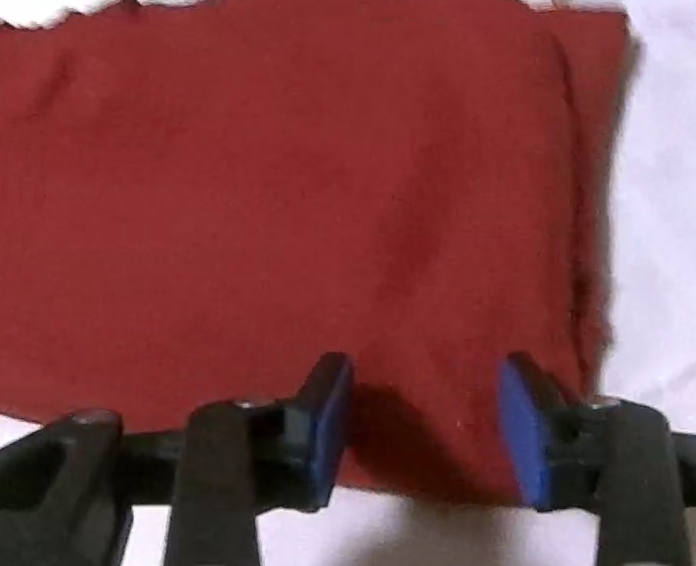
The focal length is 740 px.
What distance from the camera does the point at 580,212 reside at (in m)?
0.23

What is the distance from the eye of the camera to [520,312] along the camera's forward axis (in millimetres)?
192

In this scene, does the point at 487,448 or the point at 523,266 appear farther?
the point at 523,266

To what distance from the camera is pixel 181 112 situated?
29.2 centimetres

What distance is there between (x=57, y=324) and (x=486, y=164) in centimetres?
14.9

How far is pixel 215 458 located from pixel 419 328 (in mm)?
110

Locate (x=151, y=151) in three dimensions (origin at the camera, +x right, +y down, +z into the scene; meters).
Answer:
(-0.077, -0.049, 0.278)

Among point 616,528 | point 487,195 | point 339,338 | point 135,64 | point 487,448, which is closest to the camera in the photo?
point 616,528

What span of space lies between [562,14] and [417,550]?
232 millimetres

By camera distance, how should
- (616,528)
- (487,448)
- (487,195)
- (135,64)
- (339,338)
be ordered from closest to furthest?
(616,528), (487,448), (339,338), (487,195), (135,64)

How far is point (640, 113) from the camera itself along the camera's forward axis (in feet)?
0.90

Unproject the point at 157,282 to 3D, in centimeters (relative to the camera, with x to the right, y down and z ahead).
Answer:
(-6.1, 0.1, 23.1)

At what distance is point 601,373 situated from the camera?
198 mm

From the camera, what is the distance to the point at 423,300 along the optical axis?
20.3 cm

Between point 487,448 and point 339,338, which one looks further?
point 339,338

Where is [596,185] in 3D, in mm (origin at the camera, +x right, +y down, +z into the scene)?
(84, -33, 240)

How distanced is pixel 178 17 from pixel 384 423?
0.28 metres

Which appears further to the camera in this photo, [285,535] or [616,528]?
[285,535]

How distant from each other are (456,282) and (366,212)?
4.2 centimetres

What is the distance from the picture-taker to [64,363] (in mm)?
217

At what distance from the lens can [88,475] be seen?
83mm

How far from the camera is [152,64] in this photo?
0.33m

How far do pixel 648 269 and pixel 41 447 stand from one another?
0.19m
